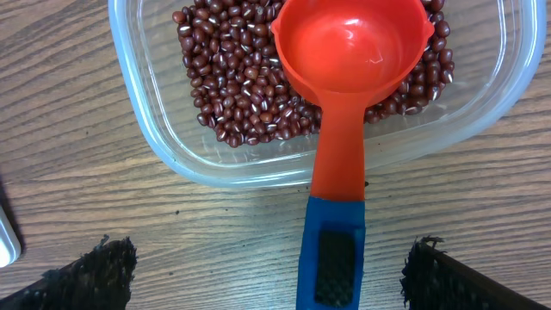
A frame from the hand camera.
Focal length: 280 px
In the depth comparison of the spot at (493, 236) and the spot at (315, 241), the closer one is the spot at (315, 241).
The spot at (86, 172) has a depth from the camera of 21.3 centimetres.
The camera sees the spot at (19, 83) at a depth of 20.9 centimetres.
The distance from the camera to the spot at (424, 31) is 11.5 centimetres.
